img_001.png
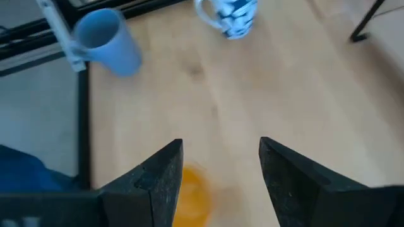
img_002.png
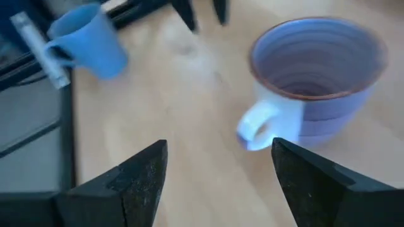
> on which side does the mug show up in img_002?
left
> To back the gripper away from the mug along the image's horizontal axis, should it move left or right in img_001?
right
